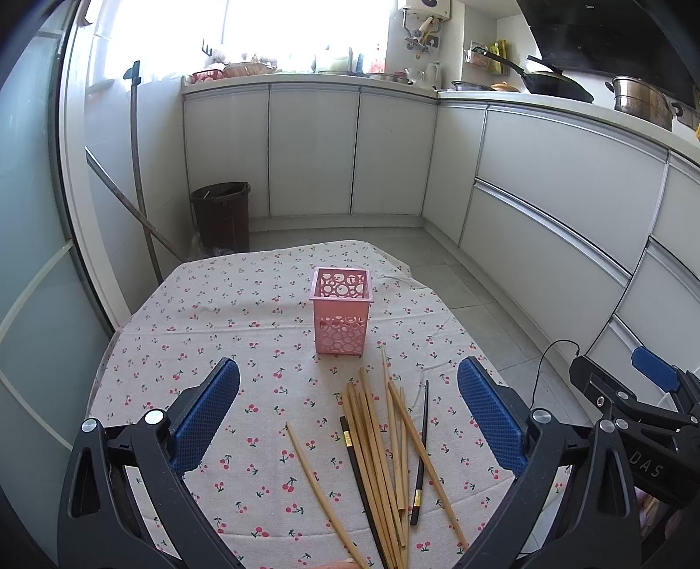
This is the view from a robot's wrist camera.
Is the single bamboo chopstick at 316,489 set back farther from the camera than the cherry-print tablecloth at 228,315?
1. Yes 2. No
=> 2.
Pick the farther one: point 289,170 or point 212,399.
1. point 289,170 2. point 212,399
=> 1.
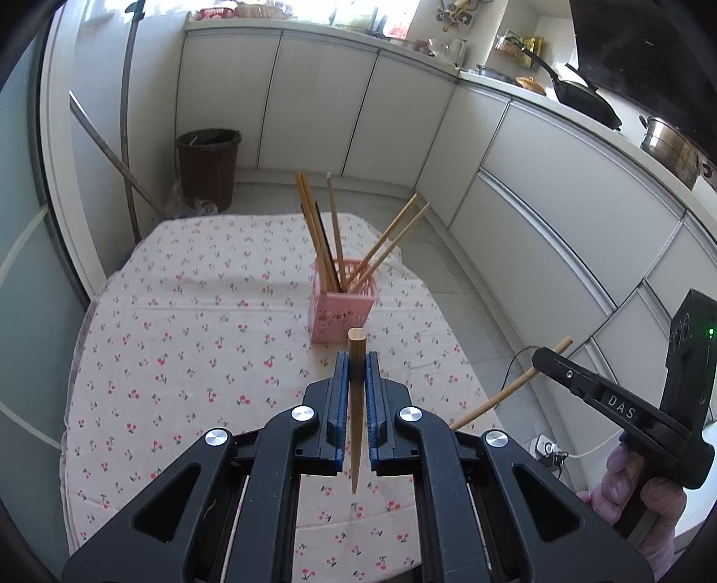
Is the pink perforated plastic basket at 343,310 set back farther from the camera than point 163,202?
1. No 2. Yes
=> 1.
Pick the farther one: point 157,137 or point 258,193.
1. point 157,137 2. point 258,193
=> 2.
